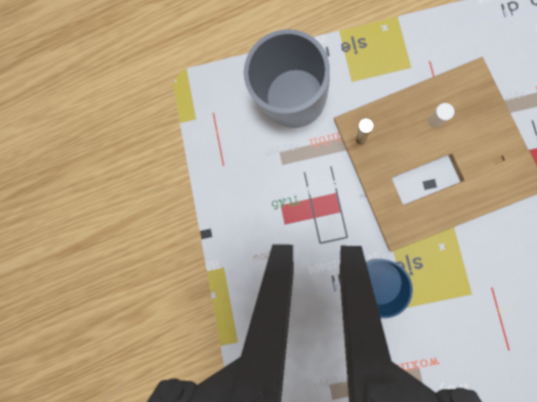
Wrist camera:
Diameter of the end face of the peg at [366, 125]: 0.4 inches
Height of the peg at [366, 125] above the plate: 2.1 inches
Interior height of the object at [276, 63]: 2.5 inches
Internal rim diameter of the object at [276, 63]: 2.2 inches
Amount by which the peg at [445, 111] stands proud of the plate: 1.2 inches
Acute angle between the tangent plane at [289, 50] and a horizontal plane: 87°
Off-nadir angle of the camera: 10°
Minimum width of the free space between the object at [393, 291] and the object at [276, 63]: 4.8 inches
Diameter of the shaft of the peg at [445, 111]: 0.5 inches
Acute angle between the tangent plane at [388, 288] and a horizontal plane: 0°
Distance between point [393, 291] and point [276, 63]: 8.4 inches
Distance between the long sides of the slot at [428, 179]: 1.0 inches
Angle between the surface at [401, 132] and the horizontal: 0°
